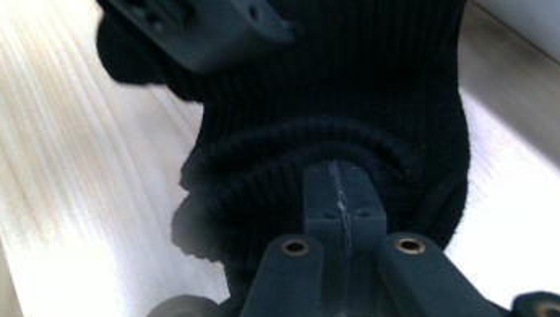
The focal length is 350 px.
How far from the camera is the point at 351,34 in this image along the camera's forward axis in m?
0.08

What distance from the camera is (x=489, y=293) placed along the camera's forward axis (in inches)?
3.88

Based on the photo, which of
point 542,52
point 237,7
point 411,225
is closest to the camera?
point 237,7

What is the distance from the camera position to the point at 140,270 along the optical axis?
128 millimetres

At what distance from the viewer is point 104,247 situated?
0.441ft

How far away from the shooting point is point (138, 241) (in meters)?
0.13

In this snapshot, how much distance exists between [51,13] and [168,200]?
0.13 m

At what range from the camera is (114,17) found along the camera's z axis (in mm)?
76

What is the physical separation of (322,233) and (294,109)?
3.8 centimetres

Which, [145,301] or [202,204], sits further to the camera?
[145,301]

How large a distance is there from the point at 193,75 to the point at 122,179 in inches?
3.02

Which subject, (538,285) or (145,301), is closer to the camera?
(538,285)

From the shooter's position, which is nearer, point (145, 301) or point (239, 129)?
point (239, 129)

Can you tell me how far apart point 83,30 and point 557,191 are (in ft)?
0.68

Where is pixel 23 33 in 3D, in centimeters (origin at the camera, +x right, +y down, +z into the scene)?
(-12.9, -6.3, 18.7)

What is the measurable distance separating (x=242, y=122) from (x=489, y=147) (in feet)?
0.27

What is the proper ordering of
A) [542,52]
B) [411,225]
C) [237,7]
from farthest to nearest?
[542,52] → [411,225] → [237,7]

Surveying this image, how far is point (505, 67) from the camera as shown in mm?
120

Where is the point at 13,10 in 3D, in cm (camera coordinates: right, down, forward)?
(-13.9, -7.7, 19.5)

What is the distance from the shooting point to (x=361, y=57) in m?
0.09

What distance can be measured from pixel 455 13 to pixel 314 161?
4.6cm

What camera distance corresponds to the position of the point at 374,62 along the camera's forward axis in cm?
8.8

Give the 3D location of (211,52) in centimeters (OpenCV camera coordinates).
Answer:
(-1.4, -2.2, 7.5)
